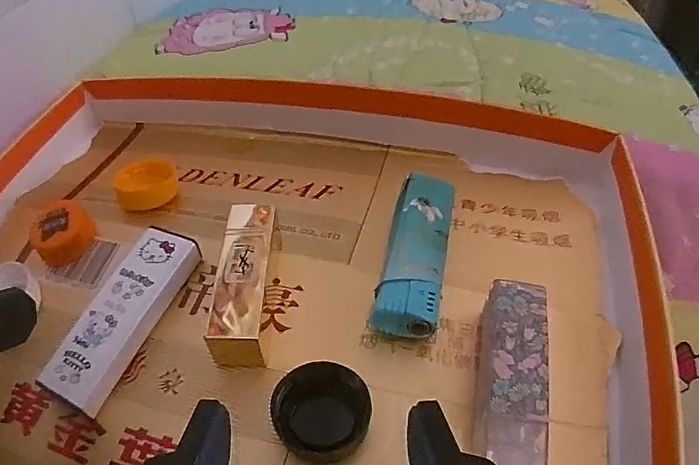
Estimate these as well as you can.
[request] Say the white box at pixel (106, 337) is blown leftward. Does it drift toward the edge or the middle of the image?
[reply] the edge
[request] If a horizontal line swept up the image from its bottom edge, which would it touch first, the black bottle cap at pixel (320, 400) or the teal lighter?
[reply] the black bottle cap
